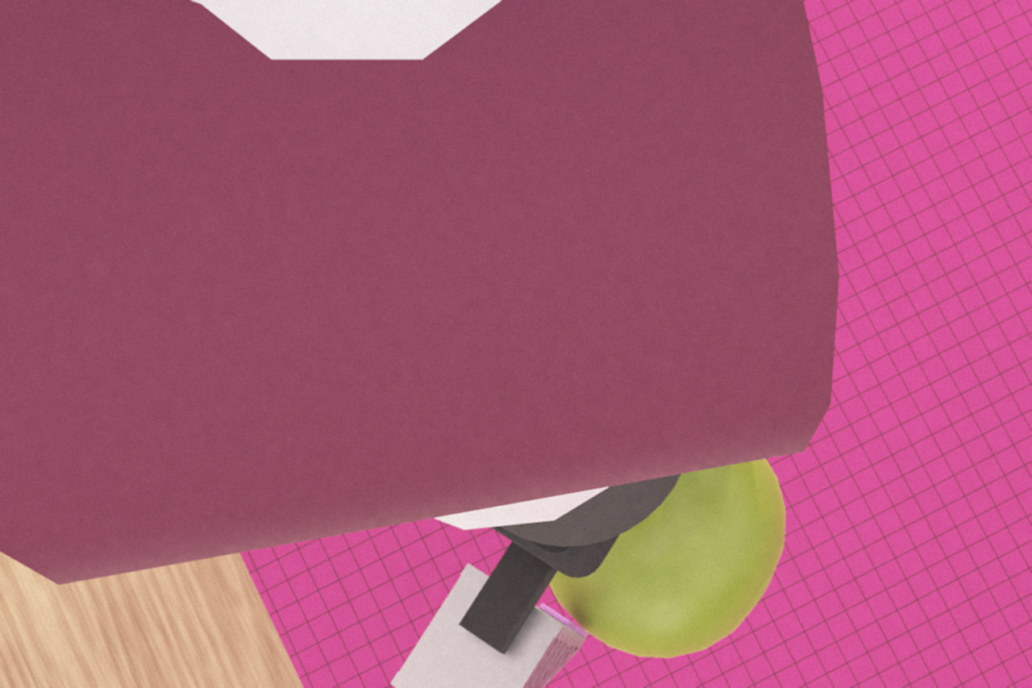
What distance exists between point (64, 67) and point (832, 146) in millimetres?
587

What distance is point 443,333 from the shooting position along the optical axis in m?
0.16

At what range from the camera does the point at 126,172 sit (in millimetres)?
157

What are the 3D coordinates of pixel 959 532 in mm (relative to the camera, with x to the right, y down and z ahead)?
(209, 89, 683)

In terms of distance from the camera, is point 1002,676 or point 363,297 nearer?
point 363,297

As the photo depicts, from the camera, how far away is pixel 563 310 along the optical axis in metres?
0.16

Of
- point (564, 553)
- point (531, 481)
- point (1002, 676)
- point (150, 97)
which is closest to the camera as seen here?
point (150, 97)

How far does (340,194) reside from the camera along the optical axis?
0.519 feet

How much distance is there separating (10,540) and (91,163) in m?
0.05

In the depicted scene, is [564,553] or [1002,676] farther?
[1002,676]

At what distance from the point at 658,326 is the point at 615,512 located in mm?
142

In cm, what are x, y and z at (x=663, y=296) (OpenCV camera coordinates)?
(1.7, -0.5, 16.5)

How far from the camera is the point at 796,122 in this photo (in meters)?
0.16

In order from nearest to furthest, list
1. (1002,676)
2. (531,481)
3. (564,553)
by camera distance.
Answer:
(531,481) → (564,553) → (1002,676)

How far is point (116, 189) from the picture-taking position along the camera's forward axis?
0.16 meters

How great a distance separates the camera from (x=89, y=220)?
0.16 metres

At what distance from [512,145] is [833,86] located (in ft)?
1.91

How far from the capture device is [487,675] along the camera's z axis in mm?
355

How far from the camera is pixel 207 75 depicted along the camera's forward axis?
0.16 m

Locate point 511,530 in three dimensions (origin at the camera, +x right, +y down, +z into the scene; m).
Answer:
(-0.001, 0.041, 0.319)

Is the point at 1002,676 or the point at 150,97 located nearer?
the point at 150,97

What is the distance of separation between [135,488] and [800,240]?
0.274 ft
